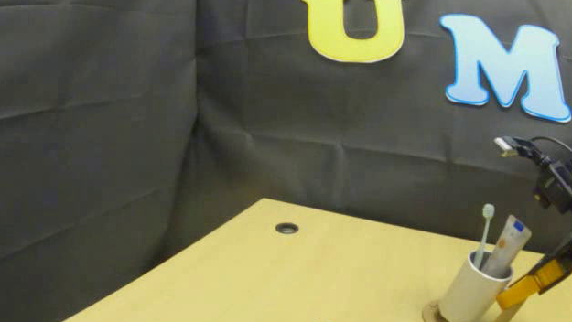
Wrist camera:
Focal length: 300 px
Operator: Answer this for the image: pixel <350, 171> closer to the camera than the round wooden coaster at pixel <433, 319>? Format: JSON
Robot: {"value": false}
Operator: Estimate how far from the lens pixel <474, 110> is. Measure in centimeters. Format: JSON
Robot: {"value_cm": 71.4}
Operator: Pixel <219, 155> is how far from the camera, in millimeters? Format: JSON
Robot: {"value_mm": 1139}
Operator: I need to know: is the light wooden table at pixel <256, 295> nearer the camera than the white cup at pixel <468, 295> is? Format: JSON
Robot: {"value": false}
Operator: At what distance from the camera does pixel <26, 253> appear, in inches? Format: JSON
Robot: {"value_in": 21.9}
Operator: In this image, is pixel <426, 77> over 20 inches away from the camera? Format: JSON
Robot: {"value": true}
